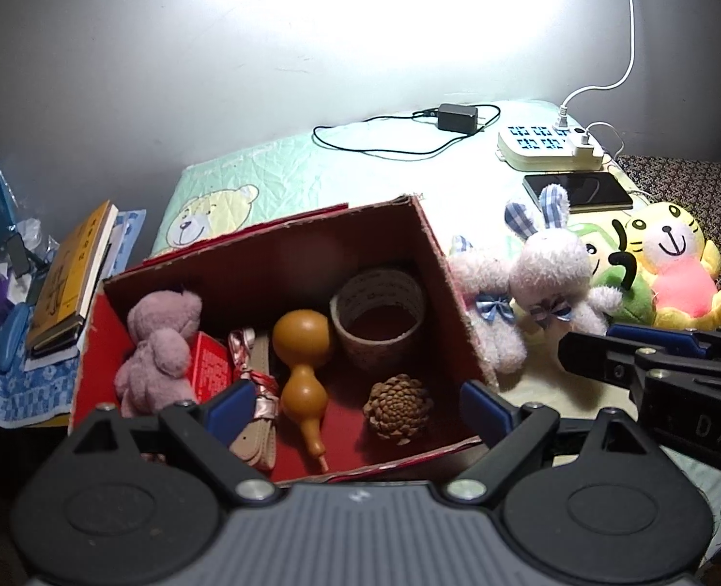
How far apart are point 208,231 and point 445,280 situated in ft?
1.274

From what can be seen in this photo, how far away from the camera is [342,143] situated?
572mm

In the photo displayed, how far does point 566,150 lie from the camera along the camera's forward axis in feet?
1.461

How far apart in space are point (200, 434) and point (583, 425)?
10.3 centimetres

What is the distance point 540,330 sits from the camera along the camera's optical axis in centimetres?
31.3

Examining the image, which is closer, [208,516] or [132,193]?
[208,516]

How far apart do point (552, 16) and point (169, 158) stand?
30.98 inches

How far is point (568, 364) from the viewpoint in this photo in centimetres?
13.2

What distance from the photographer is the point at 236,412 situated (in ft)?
0.389

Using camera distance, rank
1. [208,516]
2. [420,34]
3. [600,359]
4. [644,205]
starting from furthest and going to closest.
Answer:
[420,34], [644,205], [600,359], [208,516]

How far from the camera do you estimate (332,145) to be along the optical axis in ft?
1.870

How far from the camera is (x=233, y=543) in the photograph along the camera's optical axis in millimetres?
43

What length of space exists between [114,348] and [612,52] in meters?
0.975

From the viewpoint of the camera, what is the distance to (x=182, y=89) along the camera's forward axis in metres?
0.499

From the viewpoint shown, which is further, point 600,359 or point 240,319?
point 240,319

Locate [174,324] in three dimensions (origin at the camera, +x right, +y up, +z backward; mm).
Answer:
(-150, -25, -263)

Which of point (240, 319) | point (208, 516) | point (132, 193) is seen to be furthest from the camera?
point (132, 193)

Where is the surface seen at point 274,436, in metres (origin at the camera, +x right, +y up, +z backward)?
(-0.075, -0.125, -0.292)

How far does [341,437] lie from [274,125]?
546mm

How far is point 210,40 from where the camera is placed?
442mm

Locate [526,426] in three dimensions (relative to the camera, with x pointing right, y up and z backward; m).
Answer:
(0.043, -0.035, -0.083)

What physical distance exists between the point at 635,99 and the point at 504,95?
381 millimetres

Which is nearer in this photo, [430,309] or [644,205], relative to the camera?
[430,309]
